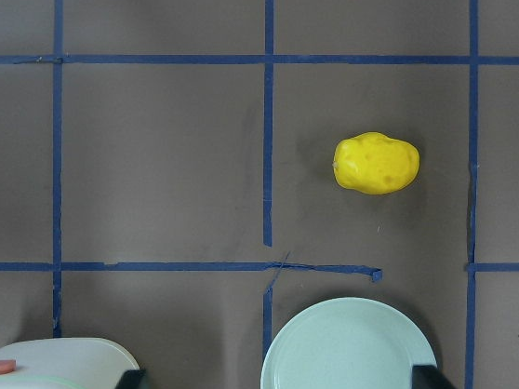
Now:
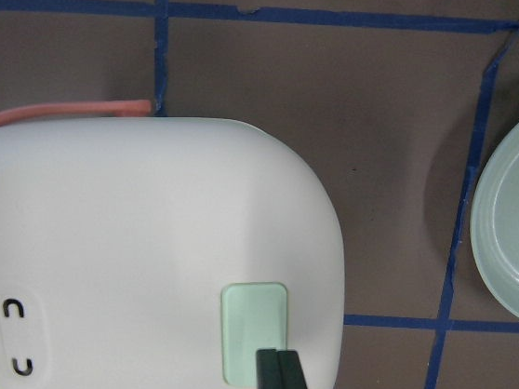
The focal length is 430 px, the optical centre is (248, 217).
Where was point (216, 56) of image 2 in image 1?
[92, 292]
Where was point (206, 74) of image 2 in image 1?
[86, 303]
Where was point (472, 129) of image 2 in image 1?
[262, 329]
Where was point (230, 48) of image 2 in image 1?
[100, 287]
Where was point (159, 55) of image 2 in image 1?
[56, 293]
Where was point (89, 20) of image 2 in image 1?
[12, 274]
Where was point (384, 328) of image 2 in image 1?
out of view
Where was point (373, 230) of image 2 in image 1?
out of view
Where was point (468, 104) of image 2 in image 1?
[256, 313]
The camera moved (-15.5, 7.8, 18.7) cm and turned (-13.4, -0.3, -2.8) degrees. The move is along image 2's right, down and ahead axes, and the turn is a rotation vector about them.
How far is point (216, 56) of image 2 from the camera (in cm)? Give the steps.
Match in image 1: (92, 292)
Lens distortion: small
Corrected for the turn = (92, 292) rotated by (13.4, 0.3, 2.8) degrees = (95, 183)
Shift in y = 183 − 56 = 127 px
Pixels from centre = 183 − 217 = -34 px
Depth = (focal length × move down − pixels from centre × move ahead) / shift = (430 × 7.8 − (-34) × 18.7) / 127 = (3354 − (-635.8)) / 127 = 3989.8 / 127 = 31.4 cm
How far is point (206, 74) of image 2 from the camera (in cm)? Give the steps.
Match in image 1: (86, 303)
Lens distortion: small
Corrected for the turn = (86, 303) rotated by (13.4, 0.3, 2.8) degrees = (90, 194)
Shift in y = 194 − 74 = 120 px
Pixels from centre = 194 − 217 = -23 px
Depth = (focal length × move down − pixels from centre × move ahead) / shift = (430 × 7.8 − (-23) × 18.7) / 120 = (3354 − (-430.1)) / 120 = 3784.1 / 120 = 31.5 cm
